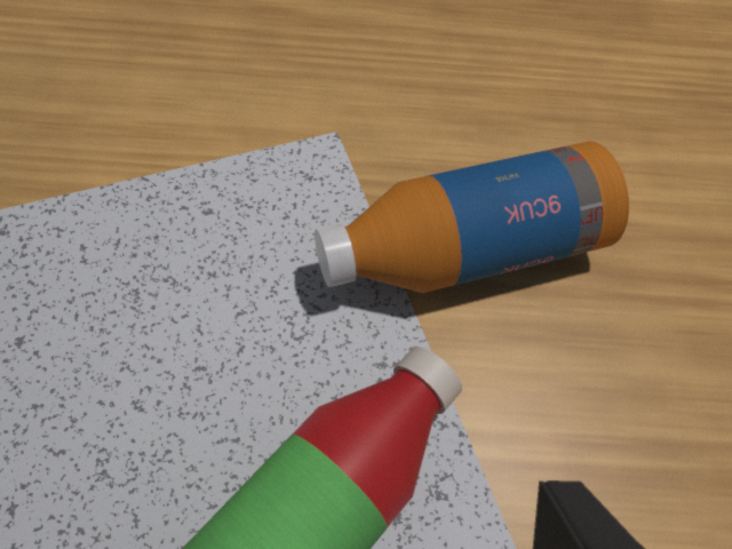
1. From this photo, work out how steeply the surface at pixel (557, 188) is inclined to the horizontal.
~14 deg
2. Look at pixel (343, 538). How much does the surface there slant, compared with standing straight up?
~50 deg
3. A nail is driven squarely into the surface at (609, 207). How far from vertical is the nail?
~44 deg
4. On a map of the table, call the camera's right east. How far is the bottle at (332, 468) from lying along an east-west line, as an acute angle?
~49 deg
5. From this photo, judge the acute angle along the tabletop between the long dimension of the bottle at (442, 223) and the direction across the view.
~17 deg
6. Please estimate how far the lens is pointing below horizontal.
~61 deg
